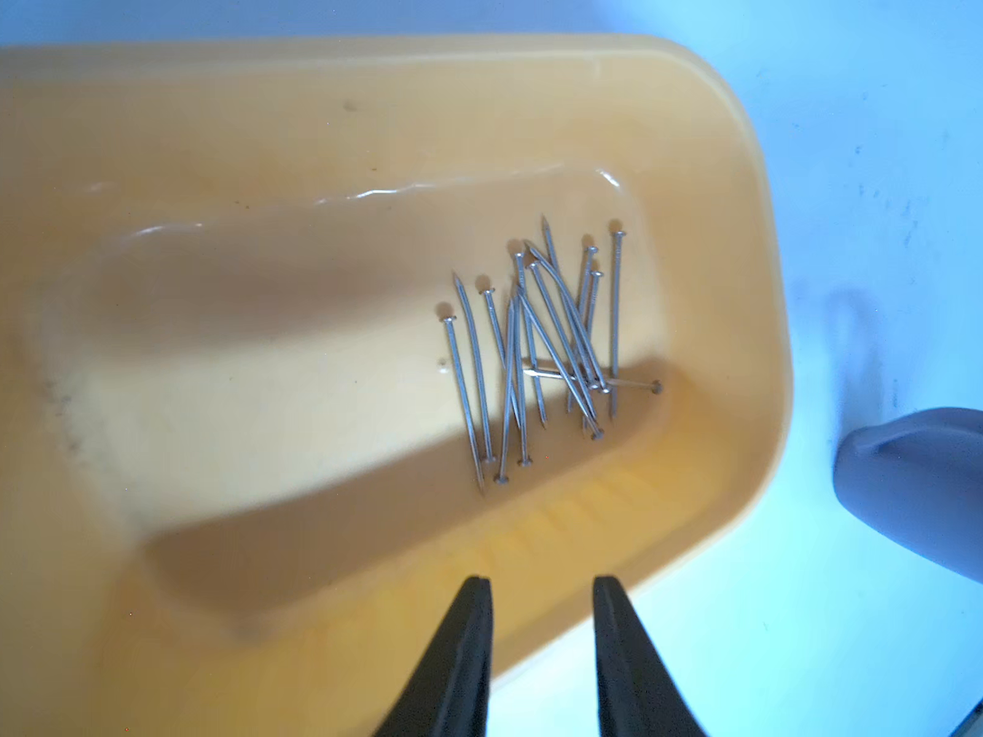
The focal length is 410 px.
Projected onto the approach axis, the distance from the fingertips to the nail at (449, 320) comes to 92mm.
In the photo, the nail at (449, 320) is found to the left of the gripper.
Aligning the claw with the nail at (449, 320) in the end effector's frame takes 40mm left and 27mm up.
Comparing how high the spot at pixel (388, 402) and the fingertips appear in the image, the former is higher.
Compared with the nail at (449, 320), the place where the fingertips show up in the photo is lower.
